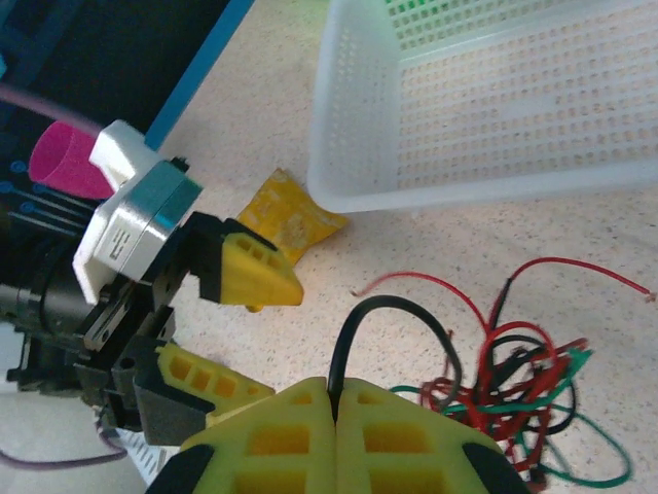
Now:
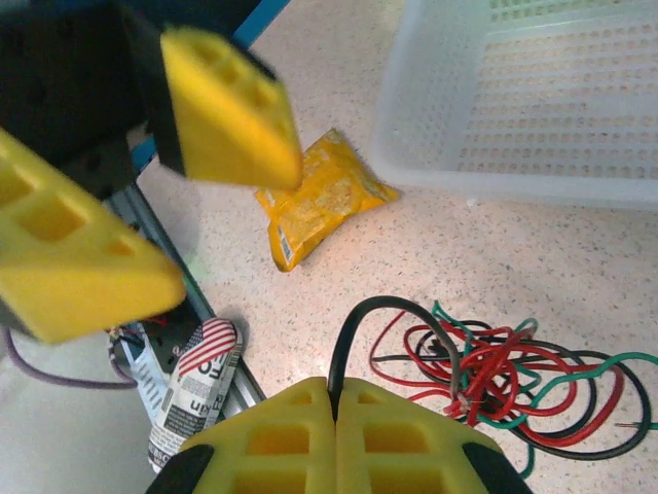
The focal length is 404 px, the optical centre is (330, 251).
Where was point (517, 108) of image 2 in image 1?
[439, 123]
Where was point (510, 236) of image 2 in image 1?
[454, 239]
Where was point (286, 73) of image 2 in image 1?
[226, 124]
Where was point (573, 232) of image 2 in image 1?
[507, 225]
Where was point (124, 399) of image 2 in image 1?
[118, 472]
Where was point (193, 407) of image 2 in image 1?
hidden
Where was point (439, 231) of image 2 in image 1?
[391, 246]
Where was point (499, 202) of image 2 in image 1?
[439, 210]
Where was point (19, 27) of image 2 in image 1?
moved
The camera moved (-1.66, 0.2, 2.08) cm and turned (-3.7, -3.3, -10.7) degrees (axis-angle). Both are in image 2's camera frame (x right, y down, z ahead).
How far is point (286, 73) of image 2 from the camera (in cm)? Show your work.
In image 1: (226, 124)
Lens distortion: small
Corrected for the turn = (226, 124) rotated by (3.7, 3.3, 10.7) degrees = (276, 81)
Shift in x = 276 - 286 = -10 px
Pixels from centre = 276 - 330 = -54 px
Depth = (focal length · move right - pixels from centre · move ahead) / shift = (404 · (-1.66) - (-54) · 2.08) / (-10) = (-670.64 - (-112.32)) / (-10) = -558.32 / (-10) = 55.8 cm
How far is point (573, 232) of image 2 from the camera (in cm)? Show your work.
In image 1: (507, 225)
Lens distortion: small
Corrected for the turn = (507, 225) rotated by (3.7, 3.3, 10.7) degrees = (540, 234)
Shift in x = 540 - 573 = -33 px
Pixels from centre = 540 - 330 = 210 px
Depth = (focal length · move right - pixels from centre · move ahead) / shift = (404 · (-1.66) - 210 · 2.08) / (-33) = (-670.64 - 436.8) / (-33) = -1107.44 / (-33) = 33.6 cm
